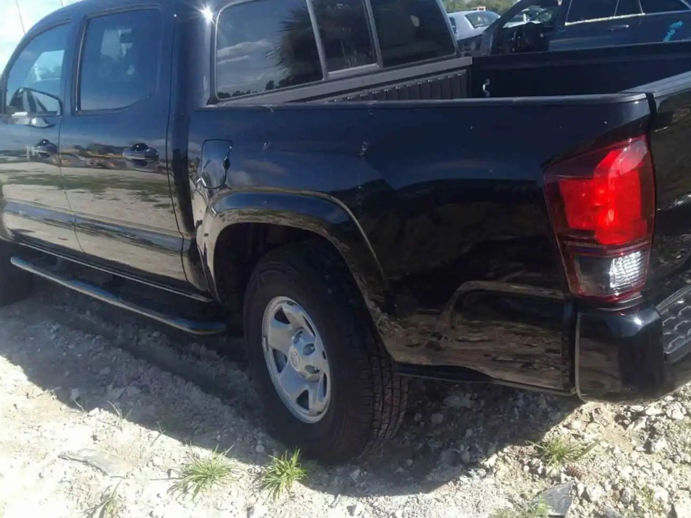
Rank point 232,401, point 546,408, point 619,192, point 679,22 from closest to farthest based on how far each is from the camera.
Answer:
point 619,192 < point 546,408 < point 232,401 < point 679,22

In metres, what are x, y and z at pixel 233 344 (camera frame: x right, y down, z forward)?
(-0.66, 0.51, 4.65)

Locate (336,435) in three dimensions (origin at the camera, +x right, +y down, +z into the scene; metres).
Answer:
(-0.03, 0.70, 3.08)

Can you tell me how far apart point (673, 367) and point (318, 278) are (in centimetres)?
129

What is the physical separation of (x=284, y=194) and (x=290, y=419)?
1033mm

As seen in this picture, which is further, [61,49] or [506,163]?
[61,49]

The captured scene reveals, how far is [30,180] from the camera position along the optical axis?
4740mm

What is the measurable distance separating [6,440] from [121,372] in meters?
0.73

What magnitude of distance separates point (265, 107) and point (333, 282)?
74cm

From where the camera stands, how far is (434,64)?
4.25 meters

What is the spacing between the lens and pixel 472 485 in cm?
298

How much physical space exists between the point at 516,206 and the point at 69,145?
283 cm

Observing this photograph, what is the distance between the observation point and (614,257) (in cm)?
212

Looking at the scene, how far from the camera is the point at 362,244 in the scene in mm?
2683

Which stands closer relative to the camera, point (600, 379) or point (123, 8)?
point (600, 379)

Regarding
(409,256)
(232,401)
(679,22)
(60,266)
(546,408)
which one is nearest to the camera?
(409,256)

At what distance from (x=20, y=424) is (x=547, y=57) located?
332 centimetres

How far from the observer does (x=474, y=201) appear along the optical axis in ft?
7.59

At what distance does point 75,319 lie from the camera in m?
5.45

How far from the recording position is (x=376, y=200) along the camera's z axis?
258 centimetres

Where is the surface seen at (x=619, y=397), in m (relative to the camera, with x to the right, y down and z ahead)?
(0.83, 0.42, 2.28)

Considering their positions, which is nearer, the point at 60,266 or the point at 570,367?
the point at 570,367

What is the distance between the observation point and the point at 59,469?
358cm
